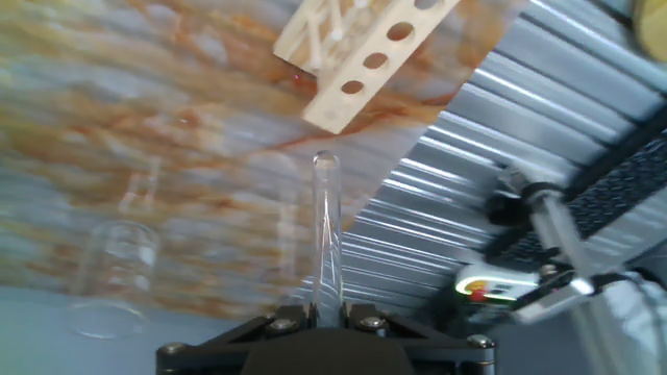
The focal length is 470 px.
* **measured depth of the spot at pixel column 41, row 202 (cm):** 56.2
* **measured depth of the spot at pixel column 213, row 72 (cm):** 44.6
* **proximity winner the spot at pixel column 403, row 291 vs the spot at pixel column 553, row 108:** spot at pixel column 553, row 108
* **point-to-point distance the spot at pixel column 353, row 248–the spot at pixel column 403, row 291 (cm):** 17.1
